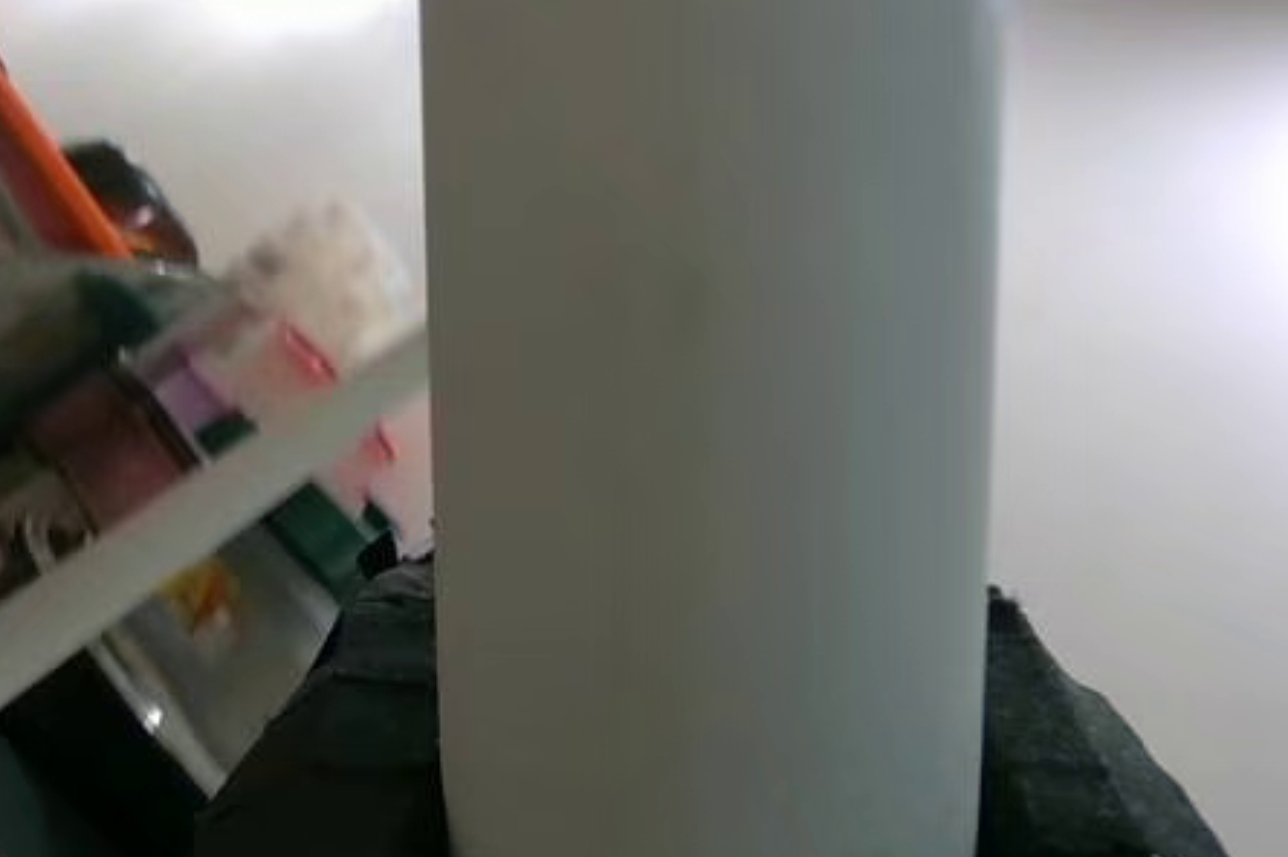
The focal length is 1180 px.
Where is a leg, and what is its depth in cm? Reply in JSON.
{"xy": [707, 432], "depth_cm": 5.6}
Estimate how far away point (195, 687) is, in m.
0.863
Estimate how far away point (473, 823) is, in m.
0.061
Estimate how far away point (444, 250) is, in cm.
6.1
